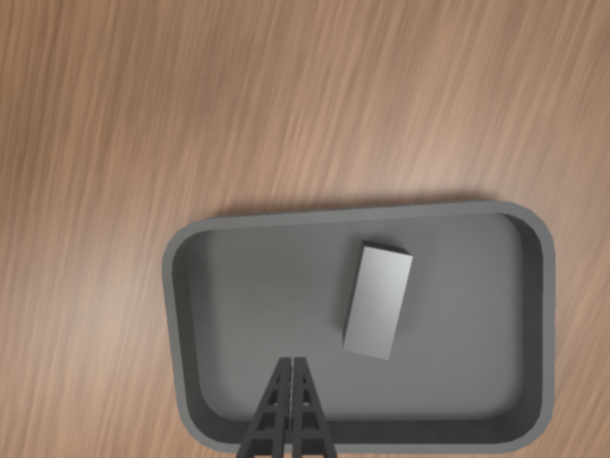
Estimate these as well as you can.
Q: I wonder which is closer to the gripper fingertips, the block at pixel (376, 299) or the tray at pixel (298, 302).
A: the block
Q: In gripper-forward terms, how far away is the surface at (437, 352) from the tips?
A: approximately 0.092 meters
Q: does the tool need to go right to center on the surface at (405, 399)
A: yes
